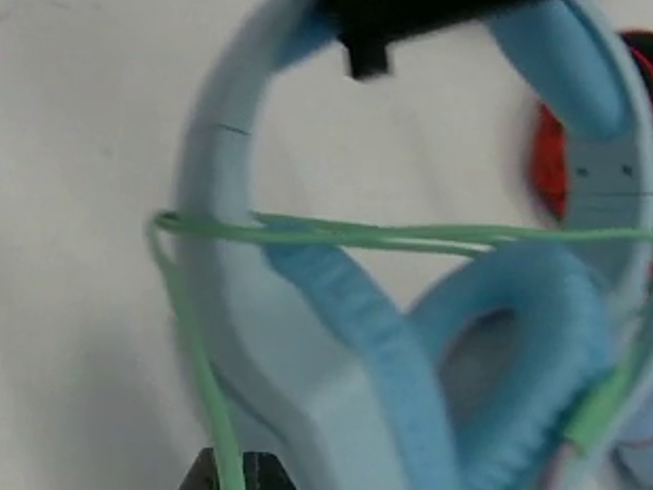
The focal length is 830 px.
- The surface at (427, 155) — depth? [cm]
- 53.9 cm
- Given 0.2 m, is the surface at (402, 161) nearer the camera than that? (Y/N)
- N
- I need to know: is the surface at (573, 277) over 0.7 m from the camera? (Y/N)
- N
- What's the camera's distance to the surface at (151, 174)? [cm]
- 45.9 cm
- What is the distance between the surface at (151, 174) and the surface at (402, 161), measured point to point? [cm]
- 16.0 cm
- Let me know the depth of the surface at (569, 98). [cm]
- 30.9 cm
